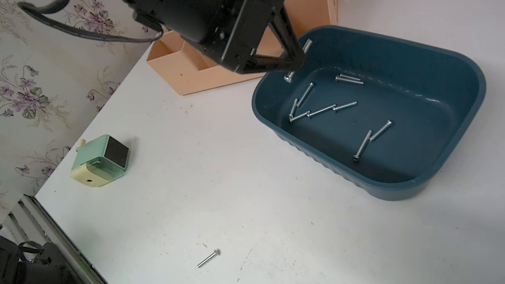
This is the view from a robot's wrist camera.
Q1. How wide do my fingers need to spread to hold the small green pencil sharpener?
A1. 90 mm wide.

